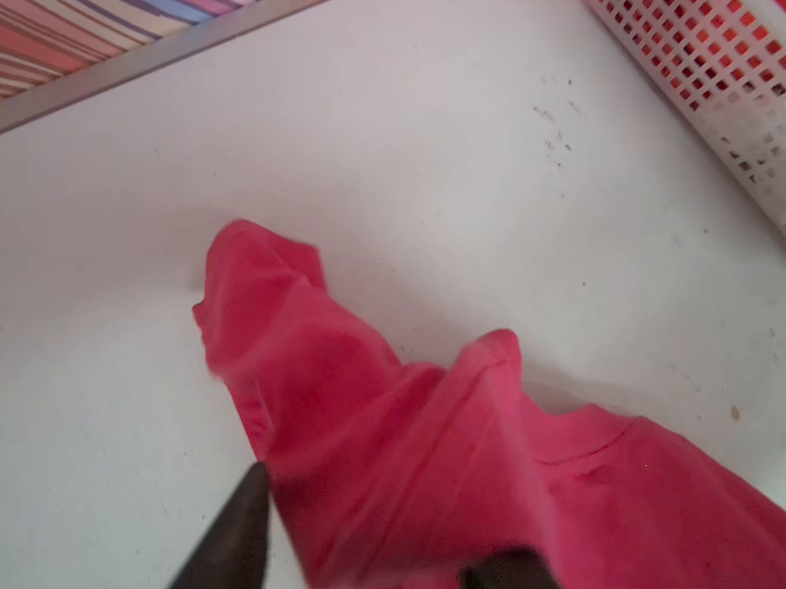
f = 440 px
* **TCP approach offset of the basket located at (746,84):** 0.232 metres
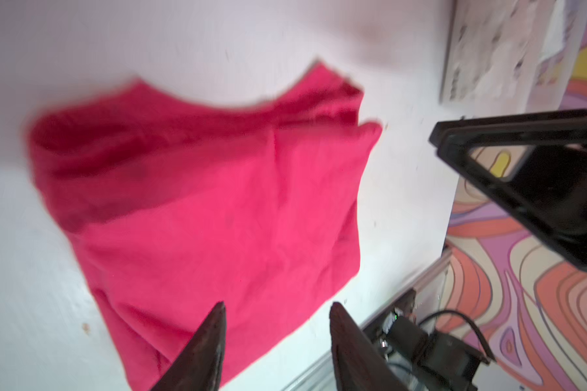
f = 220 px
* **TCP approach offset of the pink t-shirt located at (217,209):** 0.073 metres
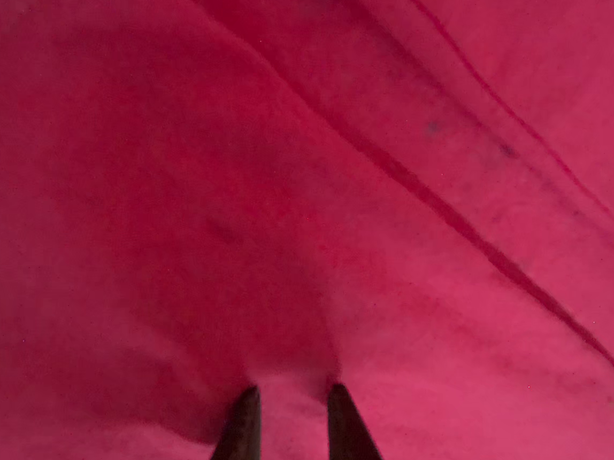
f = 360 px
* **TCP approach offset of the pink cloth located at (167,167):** 0.010 metres
